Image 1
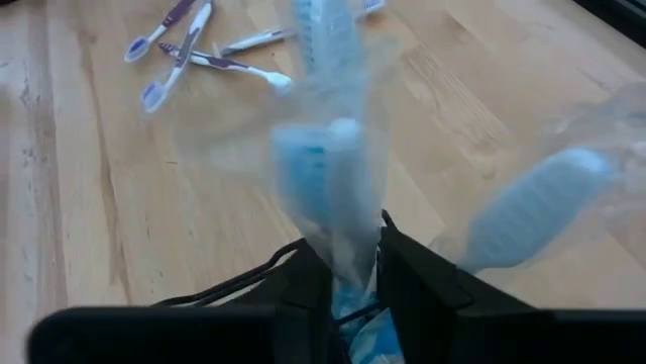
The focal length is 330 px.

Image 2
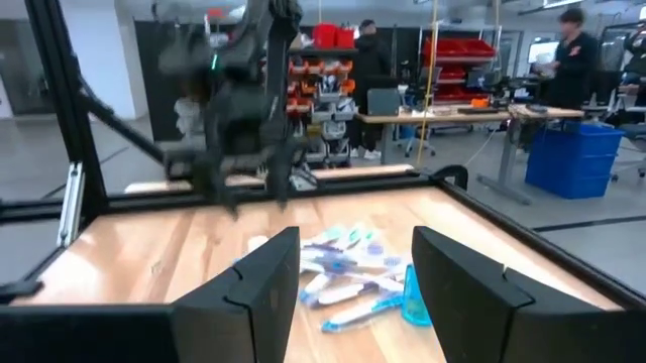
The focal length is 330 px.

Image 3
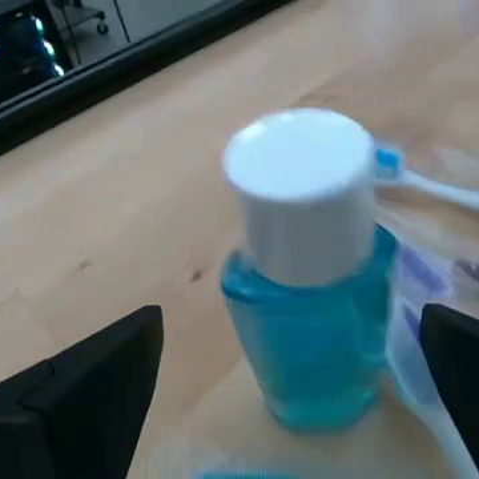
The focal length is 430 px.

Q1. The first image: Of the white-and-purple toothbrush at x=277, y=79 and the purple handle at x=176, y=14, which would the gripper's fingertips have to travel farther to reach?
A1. The purple handle

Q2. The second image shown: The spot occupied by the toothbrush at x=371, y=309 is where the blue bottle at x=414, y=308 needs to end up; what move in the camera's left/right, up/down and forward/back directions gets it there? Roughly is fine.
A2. Left 5 cm, down 1 cm, forward 2 cm

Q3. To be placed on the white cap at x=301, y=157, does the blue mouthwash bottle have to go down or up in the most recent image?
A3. Up

